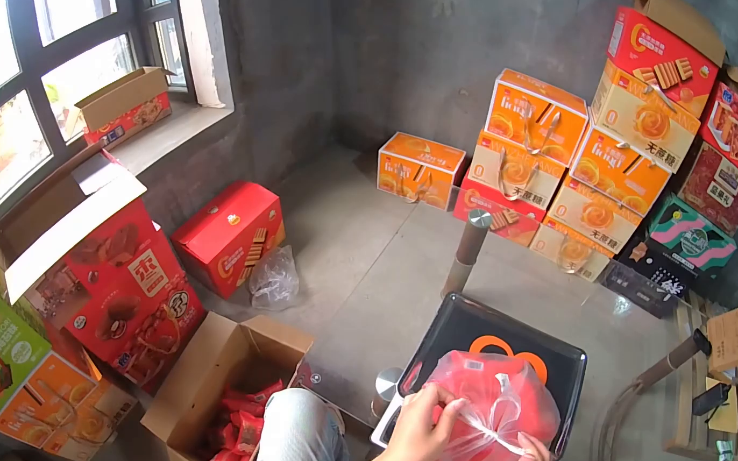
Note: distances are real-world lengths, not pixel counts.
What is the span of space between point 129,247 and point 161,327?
0.38 m

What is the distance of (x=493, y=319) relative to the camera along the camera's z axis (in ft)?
2.00

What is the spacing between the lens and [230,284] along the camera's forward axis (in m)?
1.21

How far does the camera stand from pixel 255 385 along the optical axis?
36.35 inches

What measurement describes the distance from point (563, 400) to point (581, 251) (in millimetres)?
1087

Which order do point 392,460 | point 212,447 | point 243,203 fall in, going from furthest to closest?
1. point 243,203
2. point 212,447
3. point 392,460

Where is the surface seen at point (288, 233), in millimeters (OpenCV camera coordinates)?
(-365, 10, 1479)

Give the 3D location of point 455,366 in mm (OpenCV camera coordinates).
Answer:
(140, 214, 483)

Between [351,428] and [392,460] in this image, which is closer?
[392,460]

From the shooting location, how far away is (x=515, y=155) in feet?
4.18

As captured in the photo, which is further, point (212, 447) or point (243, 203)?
point (243, 203)

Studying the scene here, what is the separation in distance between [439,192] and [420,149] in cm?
23.2

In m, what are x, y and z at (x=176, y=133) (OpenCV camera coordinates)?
(-0.760, -0.402, 1.117)

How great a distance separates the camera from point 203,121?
1.19 meters

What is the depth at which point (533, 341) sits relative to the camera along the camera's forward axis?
0.58 m

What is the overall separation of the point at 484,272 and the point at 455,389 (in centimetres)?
107.8

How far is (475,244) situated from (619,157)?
703 millimetres

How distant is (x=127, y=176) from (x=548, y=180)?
1.48 m

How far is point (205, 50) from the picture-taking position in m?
1.11

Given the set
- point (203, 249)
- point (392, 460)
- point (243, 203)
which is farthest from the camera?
point (243, 203)

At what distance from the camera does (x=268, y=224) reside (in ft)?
4.40

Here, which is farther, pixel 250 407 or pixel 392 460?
pixel 250 407

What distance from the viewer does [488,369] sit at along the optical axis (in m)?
0.47
